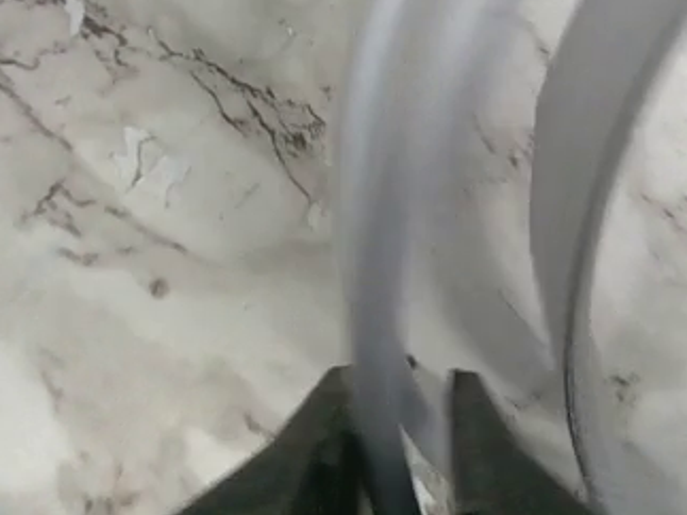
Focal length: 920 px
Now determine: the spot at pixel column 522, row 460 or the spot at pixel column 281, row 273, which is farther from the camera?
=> the spot at pixel column 281, row 273
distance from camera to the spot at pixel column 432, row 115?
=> 6.7 inches
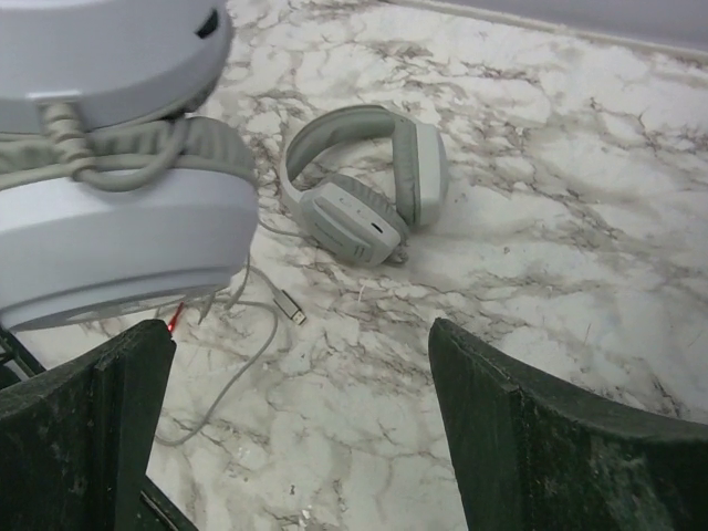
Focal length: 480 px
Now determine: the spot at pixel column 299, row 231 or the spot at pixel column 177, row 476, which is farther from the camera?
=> the spot at pixel column 299, row 231
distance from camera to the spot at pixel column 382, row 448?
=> 18.6 inches
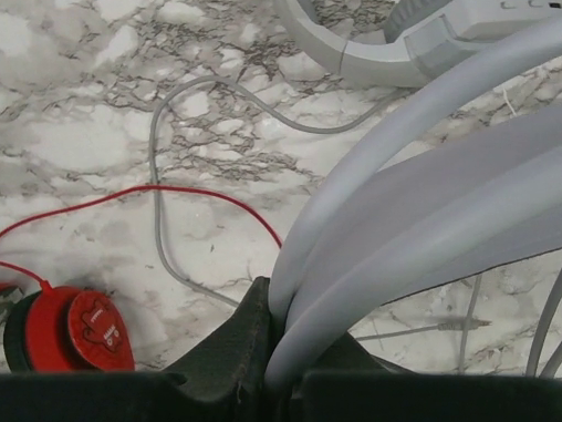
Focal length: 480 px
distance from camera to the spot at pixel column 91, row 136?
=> 15.7 inches
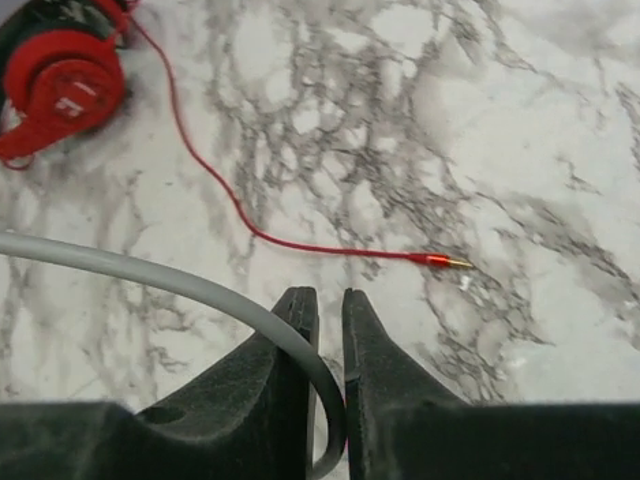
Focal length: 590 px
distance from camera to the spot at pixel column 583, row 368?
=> 11.7 inches
